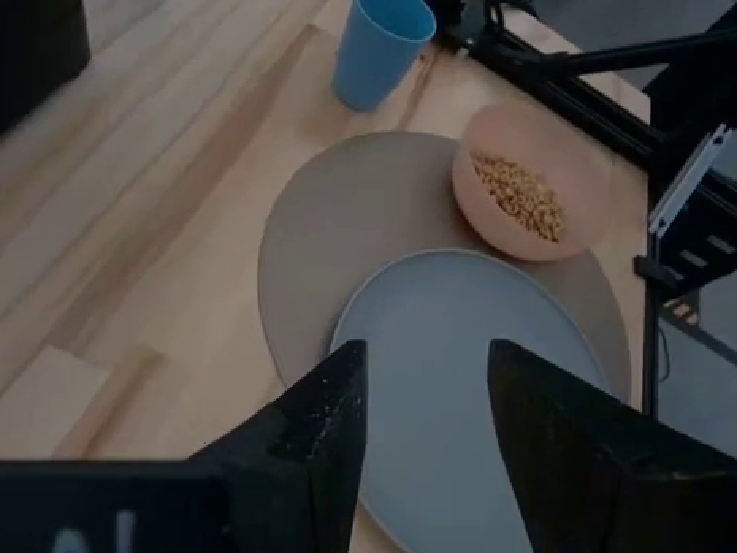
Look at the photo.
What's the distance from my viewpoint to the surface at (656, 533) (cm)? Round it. 5 cm
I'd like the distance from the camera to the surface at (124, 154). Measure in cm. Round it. 41 cm
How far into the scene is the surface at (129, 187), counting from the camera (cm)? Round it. 40 cm
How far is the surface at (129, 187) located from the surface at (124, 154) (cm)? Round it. 3 cm
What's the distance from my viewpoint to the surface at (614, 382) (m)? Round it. 0.50 m
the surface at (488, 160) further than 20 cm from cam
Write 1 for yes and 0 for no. 1
